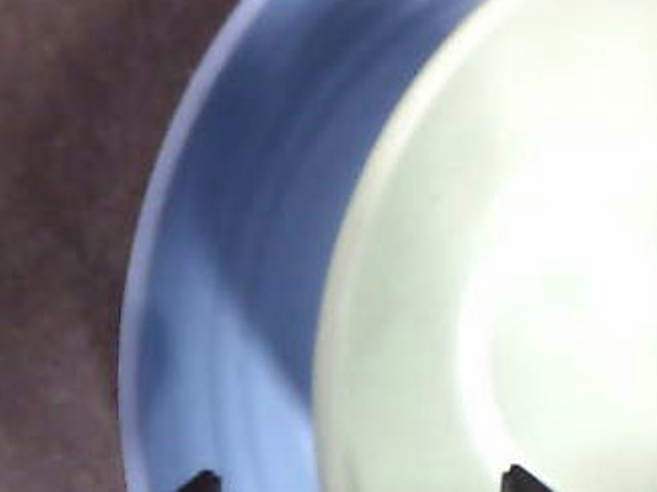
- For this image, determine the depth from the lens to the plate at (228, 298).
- 15.7 cm
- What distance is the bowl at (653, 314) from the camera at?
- 17.8 cm
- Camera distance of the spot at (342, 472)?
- 11.6 cm
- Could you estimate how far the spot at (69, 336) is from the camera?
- 16.4 cm
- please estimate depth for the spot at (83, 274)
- 16.5 cm
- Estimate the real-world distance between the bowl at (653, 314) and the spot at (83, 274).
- 10.9 cm
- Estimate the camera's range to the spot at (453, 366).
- 16.6 cm
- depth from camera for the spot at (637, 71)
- 15.6 cm
